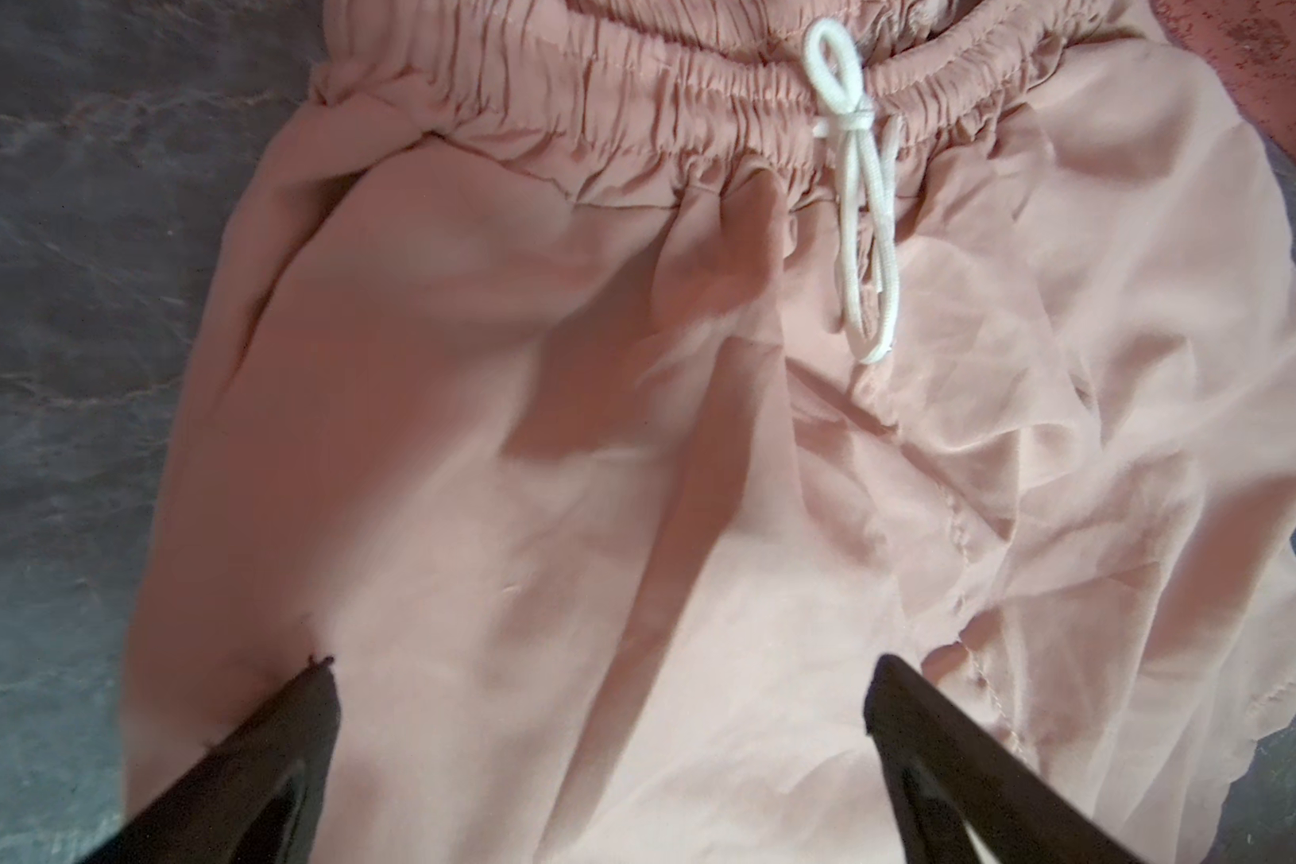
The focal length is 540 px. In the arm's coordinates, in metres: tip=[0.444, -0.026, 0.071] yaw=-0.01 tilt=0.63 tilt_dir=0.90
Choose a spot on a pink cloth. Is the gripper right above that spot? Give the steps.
Pink cloth: pixel (564, 494)
Where the gripper would land: (540, 622)
Offset right in the image ≈ 0.007 m
Offset up in the image ≈ 0.026 m
Image right, in the arm's axes = (cos(yaw), sin(yaw)) = (cos(-0.01), sin(-0.01)) = (1.000, -0.010)
Image up, in the arm's axes = (-sin(yaw), cos(yaw)) = (0.010, 1.000)
Move = offset right × image right + offset up × image up = 0.007 × (1.000, -0.010) + 0.026 × (0.010, 1.000) = (0.007, 0.026) m
Target = tip + move = (0.444, -0.026) + (0.007, 0.026) = (0.451, 0.000) m
Distance to move = √(0.007² + 0.026²) = 0.027 m
Lined up (within 0.02 m)? 0.027 ≥ 0.02, so no
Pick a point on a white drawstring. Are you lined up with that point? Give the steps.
White drawstring: pixel (840, 87)
Where the gripper would land: (540, 622)
Offset right in the image ≈ 0.087 m
Offset up in the image ≈ 0.131 m
Image right, in the arm's axes = (cos(yaw), sin(yaw)) = (cos(-0.01), sin(-0.01)) = (1.000, -0.010)
Image up, in the arm's axes = (-sin(yaw), cos(yaw)) = (0.010, 1.000)
Move = offset right × image right + offset up × image up = 0.087 × (1.000, -0.010) + 0.131 × (0.010, 1.000) = (0.088, 0.130) m
Target = tip + move = (0.444, -0.026) + (0.088, 0.130) = (0.532, 0.104) m
Distance to move = √(0.088² + 0.130²) = 0.157 m
Lined up (within 0.02 m)? 0.157 ≥ 0.02, so no
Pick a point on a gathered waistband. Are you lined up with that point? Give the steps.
Gathered waistband: pixel (628, 57)
Where the gripper would land: (540, 622)
Offset right in the image ≈ 0.029 m
Offset up in the image ≈ 0.134 m
Image right, in the arm's axes = (cos(yaw), sin(yaw)) = (cos(-0.01), sin(-0.01)) = (1.000, -0.010)
Image up, in the arm's axes = (-sin(yaw), cos(yaw)) = (0.010, 1.000)
Move = offset right × image right + offset up × image up = 0.029 × (1.000, -0.010) + 0.134 × (0.010, 1.000) = (0.030, 0.134) m
Target = tip + move = (0.444, -0.026) + (0.030, 0.134) = (0.474, 0.108) m
Distance to move = √(0.030² + 0.134²) = 0.137 m
Lined up (within 0.02 m)? 0.137 ≥ 0.02, so no
